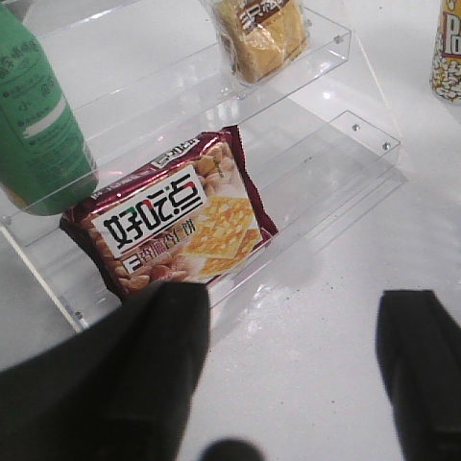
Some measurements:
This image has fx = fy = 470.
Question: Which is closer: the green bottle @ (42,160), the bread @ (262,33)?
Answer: green bottle

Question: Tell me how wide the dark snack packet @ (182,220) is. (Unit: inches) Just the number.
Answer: 5.3

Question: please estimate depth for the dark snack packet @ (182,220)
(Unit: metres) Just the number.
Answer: 0.361

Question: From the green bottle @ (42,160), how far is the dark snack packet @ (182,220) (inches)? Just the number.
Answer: 4.0

